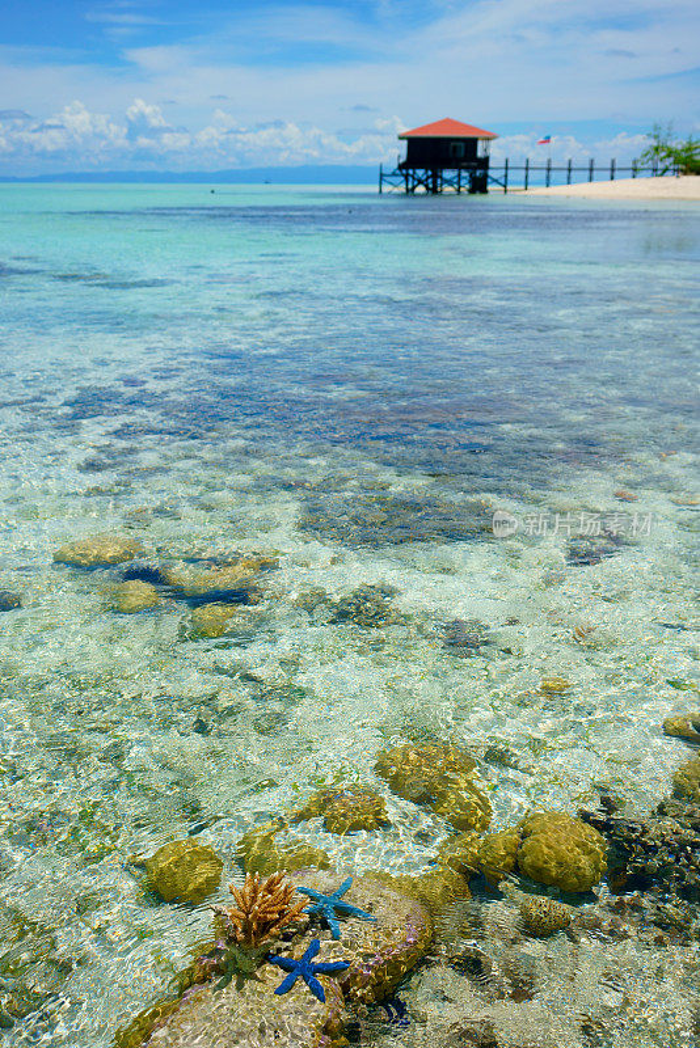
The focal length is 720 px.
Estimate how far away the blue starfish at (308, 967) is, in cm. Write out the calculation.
Endpoints: (268, 961), (348, 962)
Actual size ~ 25.4 cm
Size in the image = sqrt((348 - 268)**2 + (962 - 961)**2) = 80 px
Distance = focal length * actual size / size in the image = 720 * 25.4 / 80 = 228.6 cm
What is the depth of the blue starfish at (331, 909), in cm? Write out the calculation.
Endpoints: (308, 887), (335, 939)
Actual size ~ 20.9 cm
Size in the image = sqrt((335 - 308)**2 + (939 - 887)**2) = 59 px
Distance = focal length * actual size / size in the image = 720 * 20.9 / 59 = 255.1 cm
